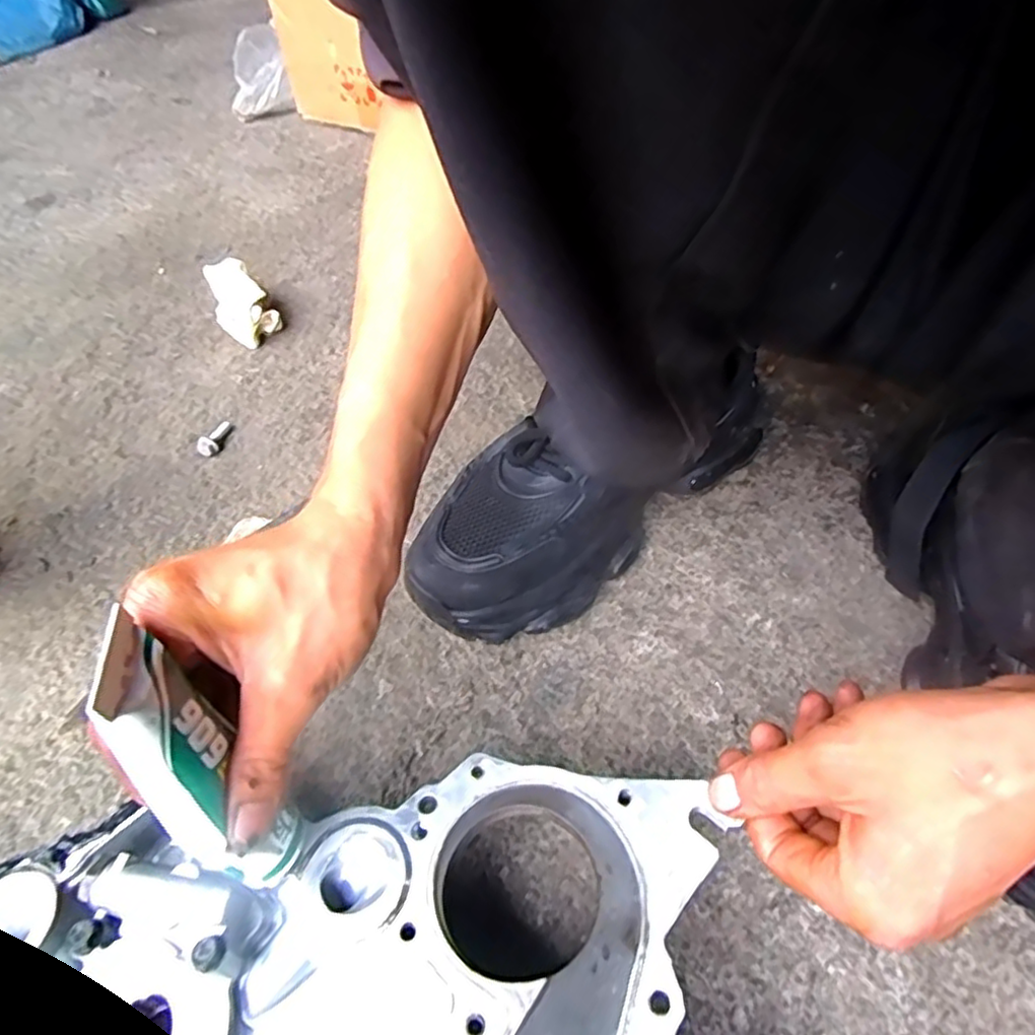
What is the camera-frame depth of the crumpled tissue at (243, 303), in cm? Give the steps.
Edges: (204, 265), (262, 344)
Actual size parallel to the image plane ≈ 9.2 cm
Size in pixels = sqrt((262 - 204)^2 + (344 - 265)^2) = 98 px
Focal length ≈ 650 px
Depth = focal length * actual size / size in pixels = 650 * 9.2 / 98 = 61.0 cm
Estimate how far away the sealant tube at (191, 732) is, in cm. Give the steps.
Edges: (102, 641), (289, 871)
Actual size parallel to the image plane ≈ 10.2 cm
Size in pixels = sqrt((289 - 102)^2 + (871 - 641)^2) = 296 px
Depth = focal length * actual size / size in pixels = 650 * 10.2 / 296 = 22.4 cm
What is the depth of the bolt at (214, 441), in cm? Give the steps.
Edges: (196, 452), (233, 426)
Actual size parallel to the image plane ≈ 3.6 cm
Size in pixels = sqrt((233 - 196)^2 + (452 - 426)^2) = 45 px
Depth = focal length * actual size / size in pixels = 650 * 3.6 / 45 = 52.0 cm
